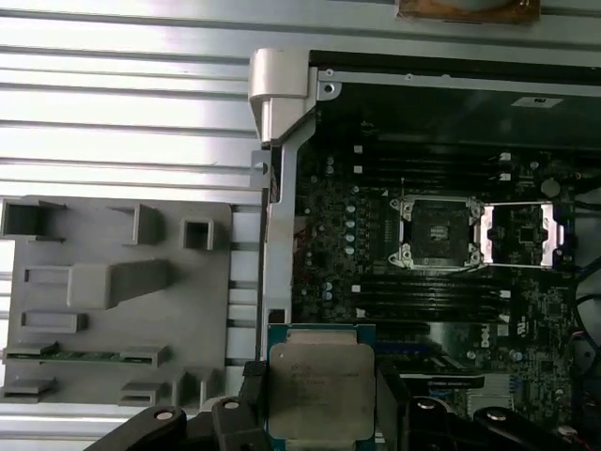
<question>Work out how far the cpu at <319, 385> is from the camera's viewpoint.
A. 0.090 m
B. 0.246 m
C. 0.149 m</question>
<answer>C. 0.149 m</answer>
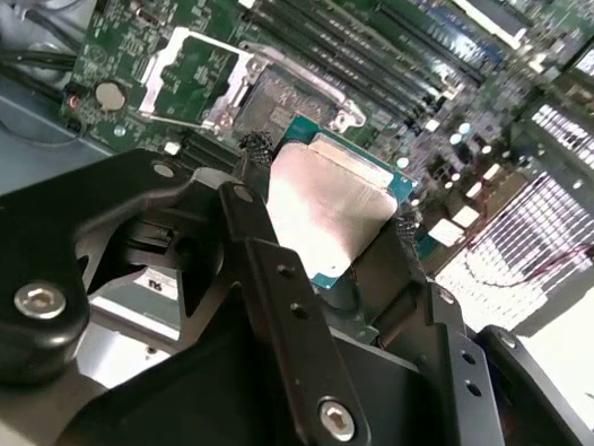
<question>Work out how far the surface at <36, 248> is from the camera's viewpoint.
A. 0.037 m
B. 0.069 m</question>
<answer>B. 0.069 m</answer>
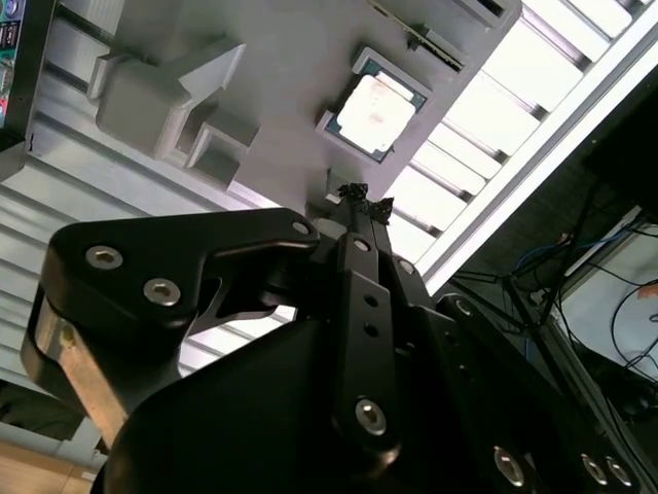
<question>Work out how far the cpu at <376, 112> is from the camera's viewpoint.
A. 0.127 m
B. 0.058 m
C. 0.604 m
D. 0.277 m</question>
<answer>D. 0.277 m</answer>
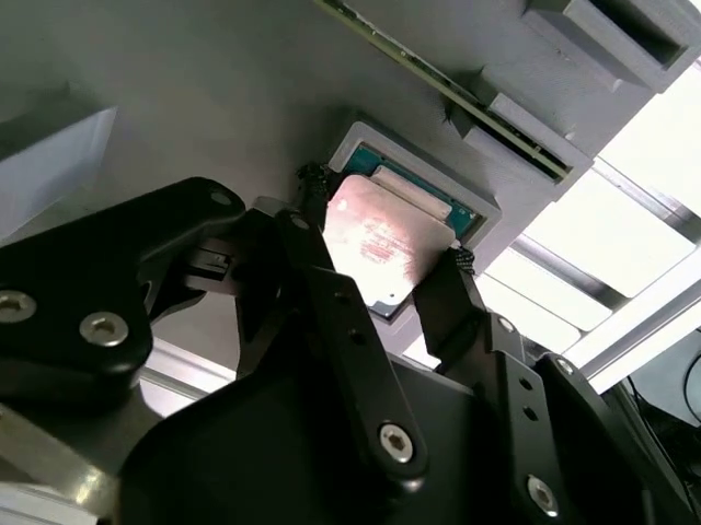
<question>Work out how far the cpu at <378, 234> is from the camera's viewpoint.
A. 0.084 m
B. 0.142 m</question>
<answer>B. 0.142 m</answer>
